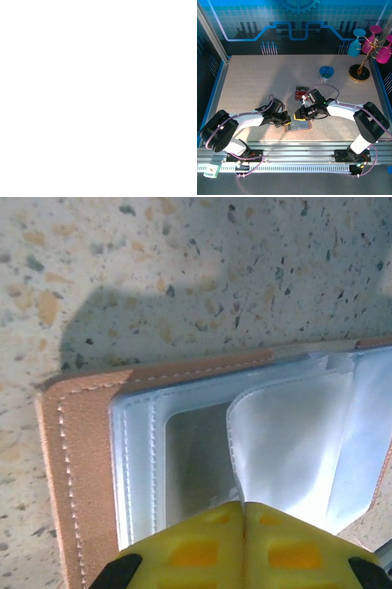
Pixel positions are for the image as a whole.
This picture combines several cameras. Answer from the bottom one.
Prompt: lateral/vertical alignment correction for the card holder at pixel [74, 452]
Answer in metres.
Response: Left 0.036 m; up 0.032 m.

